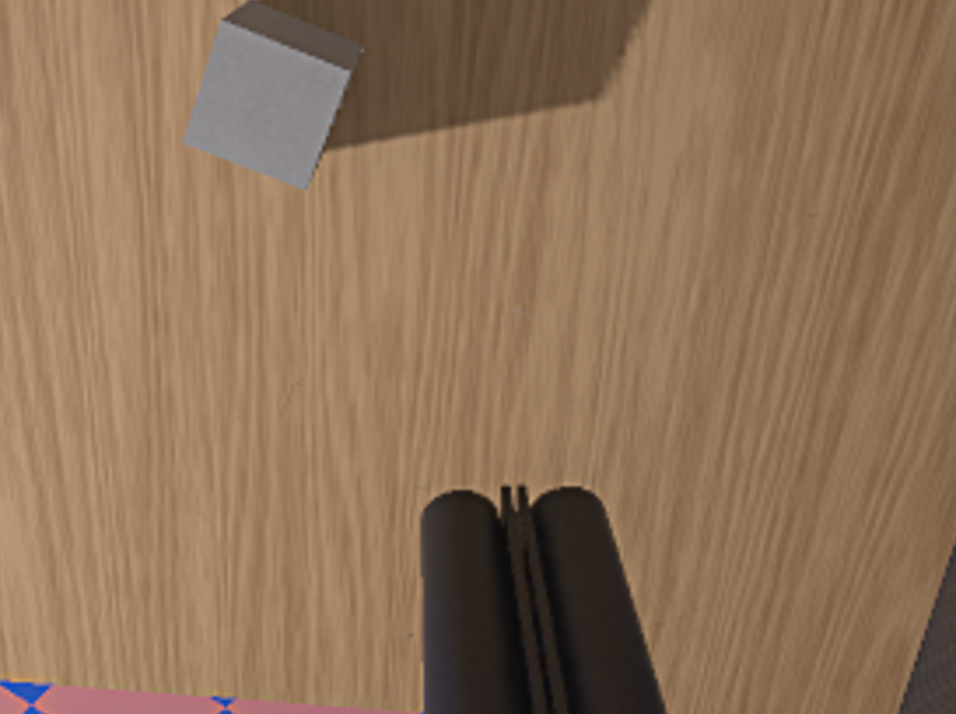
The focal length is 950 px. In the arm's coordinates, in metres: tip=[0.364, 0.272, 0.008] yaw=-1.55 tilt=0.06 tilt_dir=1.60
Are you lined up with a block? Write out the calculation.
Block: pixel (271, 92)
Where the gripper would land: (491, 244)
Gap right in the picture ≈ -0.039 m
Gap up in the picture ≈ 0.040 m
Picture right, in the arm's axes = (cos(yaw), sin(yaw)) = (cos(-1.55), sin(-1.55)) = (0.021, -1.000)
Picture up, in the arm's axes = (-sin(yaw), cos(yaw)) = (1.000, 0.021)
Move = gap right · picture right + gap up · picture up = -0.039 · (0.021, -1.000) + 0.040 · (1.000, 0.021) = (0.039, 0.040) m
New position = tip + move = (0.364, 0.272) + (0.039, 0.040) = (0.403, 0.312) m
Distance to move = √(0.039² + 0.040²) = 0.056 m
Lined up (within 0.02 m)? 0.056 ≥ 0.02, so no
